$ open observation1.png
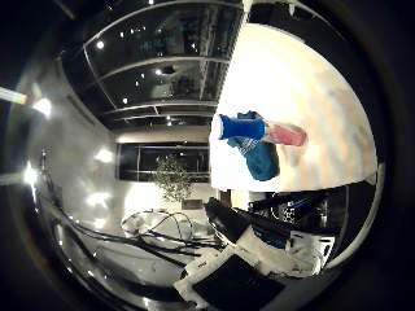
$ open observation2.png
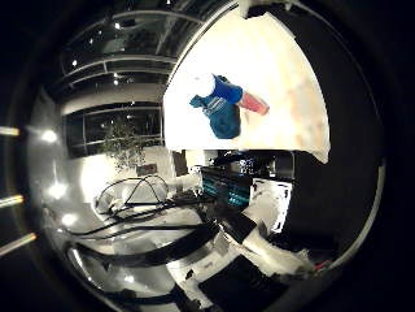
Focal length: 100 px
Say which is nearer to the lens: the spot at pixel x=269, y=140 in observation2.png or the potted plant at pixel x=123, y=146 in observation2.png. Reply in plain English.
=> The nearer to the camera, of the spot at pixel x=269, y=140 in observation2.png and the potted plant at pixel x=123, y=146 in observation2.png, is the spot at pixel x=269, y=140 in observation2.png.
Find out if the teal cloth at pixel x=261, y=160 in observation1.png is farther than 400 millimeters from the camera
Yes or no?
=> no
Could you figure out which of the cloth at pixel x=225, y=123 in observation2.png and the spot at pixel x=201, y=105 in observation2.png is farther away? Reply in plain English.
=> Between the cloth at pixel x=225, y=123 in observation2.png and the spot at pixel x=201, y=105 in observation2.png, the more distant from the lens is the spot at pixel x=201, y=105 in observation2.png.
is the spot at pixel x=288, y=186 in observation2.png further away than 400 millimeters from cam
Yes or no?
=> no
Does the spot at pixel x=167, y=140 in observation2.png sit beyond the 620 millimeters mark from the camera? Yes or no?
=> yes
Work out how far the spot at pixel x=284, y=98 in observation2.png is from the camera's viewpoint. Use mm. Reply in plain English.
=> The image puts the spot at pixel x=284, y=98 in observation2.png at a depth of 251 millimeters.
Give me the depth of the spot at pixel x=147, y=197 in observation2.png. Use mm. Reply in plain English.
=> Judging by eye, the spot at pixel x=147, y=197 in observation2.png is 357 millimeters from the camera.
